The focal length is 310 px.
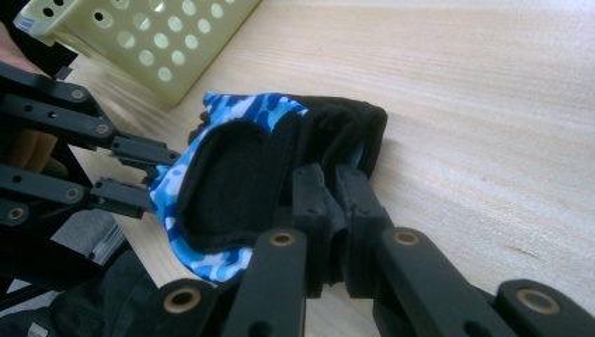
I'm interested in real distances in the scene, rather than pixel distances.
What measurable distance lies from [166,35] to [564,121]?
0.216m

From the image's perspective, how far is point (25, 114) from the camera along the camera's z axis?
5.71 inches

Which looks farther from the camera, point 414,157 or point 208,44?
point 208,44

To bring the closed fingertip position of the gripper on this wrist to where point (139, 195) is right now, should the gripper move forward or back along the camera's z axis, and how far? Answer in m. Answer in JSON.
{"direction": "forward", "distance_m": 0.037}

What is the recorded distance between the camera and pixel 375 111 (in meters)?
0.102

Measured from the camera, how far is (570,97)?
0.338 feet

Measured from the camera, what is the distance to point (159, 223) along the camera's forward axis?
0.562ft

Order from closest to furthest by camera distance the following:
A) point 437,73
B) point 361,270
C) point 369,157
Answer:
point 361,270, point 369,157, point 437,73

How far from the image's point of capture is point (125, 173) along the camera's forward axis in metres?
0.218

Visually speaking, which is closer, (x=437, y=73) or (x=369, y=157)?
(x=369, y=157)

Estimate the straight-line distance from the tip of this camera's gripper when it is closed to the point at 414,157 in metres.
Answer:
0.039

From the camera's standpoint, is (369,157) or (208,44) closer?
(369,157)

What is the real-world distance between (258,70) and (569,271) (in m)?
0.179

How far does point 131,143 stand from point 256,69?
9.2 cm

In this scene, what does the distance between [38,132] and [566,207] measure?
244mm

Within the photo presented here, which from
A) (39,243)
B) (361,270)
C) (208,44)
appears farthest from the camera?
(39,243)

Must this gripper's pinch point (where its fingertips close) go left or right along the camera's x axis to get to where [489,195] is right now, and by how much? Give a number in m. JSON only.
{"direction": "right", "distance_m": 0.055}

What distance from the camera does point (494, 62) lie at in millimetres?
123

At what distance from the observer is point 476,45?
0.429ft

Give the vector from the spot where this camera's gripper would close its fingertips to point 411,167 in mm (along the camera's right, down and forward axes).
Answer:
(36, -7, 5)

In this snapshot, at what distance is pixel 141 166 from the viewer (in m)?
0.161

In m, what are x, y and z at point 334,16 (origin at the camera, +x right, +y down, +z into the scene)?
(0.024, -0.096, 0.191)

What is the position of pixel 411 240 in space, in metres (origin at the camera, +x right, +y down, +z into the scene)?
(0.026, 0.016, 0.069)

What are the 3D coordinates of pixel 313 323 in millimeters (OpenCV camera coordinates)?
(6, 54, 105)

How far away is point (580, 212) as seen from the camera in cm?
8.7

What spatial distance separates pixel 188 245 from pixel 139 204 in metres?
0.066

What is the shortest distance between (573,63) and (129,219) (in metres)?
0.227
